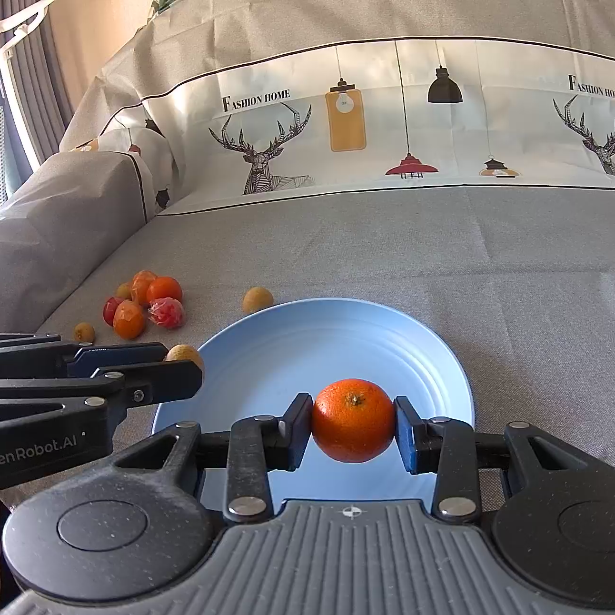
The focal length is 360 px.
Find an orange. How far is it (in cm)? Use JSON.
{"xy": [352, 413], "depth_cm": 12.5}
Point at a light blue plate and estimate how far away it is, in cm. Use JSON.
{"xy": [289, 349], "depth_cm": 26.9}
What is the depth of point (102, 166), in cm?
40.3
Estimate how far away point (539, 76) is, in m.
0.439
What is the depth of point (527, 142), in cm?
49.6
